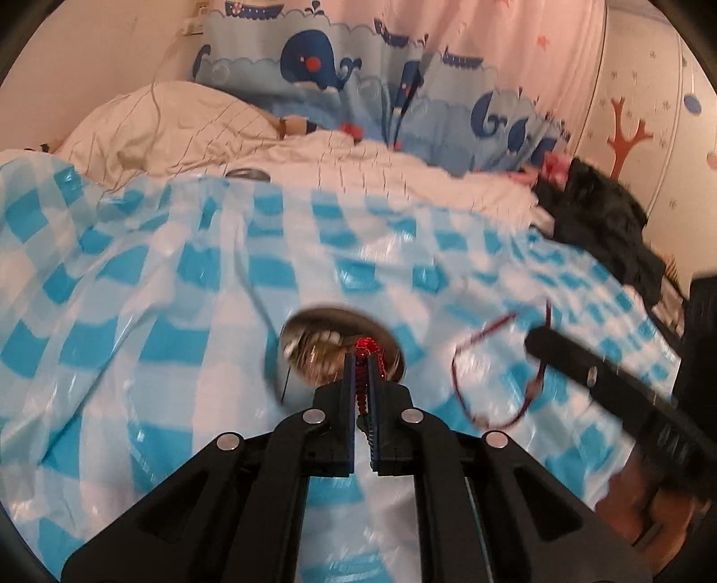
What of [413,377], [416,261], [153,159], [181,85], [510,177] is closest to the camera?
[413,377]

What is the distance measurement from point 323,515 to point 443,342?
20.4cm

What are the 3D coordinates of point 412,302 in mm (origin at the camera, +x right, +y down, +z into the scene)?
(70, 12, 344)

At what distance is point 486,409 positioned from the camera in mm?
213

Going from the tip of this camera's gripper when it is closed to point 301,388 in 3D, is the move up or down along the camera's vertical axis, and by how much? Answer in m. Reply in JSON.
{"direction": "down", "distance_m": 0.029}

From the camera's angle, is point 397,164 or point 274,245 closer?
point 274,245

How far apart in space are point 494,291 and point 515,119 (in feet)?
3.462

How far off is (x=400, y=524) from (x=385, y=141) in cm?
104.4

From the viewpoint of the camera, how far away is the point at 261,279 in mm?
279

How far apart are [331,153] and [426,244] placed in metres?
0.450

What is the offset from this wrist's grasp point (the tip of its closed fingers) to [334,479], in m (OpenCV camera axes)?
(-0.014, 0.091, 0.025)

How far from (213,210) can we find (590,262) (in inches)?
35.16

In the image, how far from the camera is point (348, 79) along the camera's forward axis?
0.733 m

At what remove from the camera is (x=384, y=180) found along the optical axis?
0.657 meters

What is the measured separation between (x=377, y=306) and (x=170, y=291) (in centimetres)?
22.4

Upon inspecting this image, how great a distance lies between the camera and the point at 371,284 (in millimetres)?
348

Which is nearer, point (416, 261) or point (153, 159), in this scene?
point (416, 261)

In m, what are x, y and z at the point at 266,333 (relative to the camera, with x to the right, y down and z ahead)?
(-0.082, 0.038, 0.242)

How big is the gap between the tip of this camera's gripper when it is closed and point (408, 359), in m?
0.152

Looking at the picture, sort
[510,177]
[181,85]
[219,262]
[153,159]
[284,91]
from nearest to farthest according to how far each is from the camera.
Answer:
1. [219,262]
2. [153,159]
3. [181,85]
4. [284,91]
5. [510,177]

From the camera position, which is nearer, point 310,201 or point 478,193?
point 310,201

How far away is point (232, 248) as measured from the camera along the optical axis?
297 mm

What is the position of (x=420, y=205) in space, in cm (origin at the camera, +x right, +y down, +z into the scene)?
(13.0, -17.8, 53.3)

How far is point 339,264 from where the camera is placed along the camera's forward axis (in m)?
0.348

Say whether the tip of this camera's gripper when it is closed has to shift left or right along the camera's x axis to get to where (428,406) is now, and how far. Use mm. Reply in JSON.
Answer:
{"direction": "right", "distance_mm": 63}

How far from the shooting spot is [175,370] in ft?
0.561

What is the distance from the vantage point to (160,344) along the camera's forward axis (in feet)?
0.608
